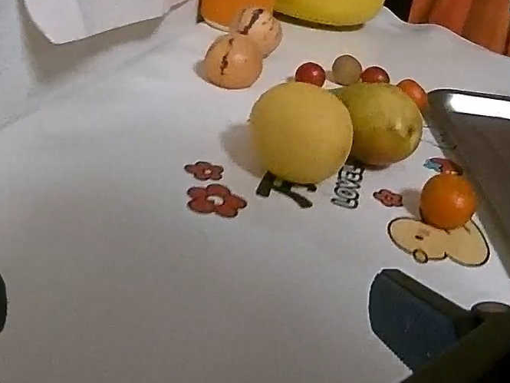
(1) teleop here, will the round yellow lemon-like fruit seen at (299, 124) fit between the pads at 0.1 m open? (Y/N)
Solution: Y.
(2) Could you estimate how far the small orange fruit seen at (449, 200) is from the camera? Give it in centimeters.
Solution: 29 cm.
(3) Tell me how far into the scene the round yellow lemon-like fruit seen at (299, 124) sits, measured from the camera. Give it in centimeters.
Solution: 30 cm.
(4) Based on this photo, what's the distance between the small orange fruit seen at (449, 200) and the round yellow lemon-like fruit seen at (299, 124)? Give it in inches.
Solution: 4 in.
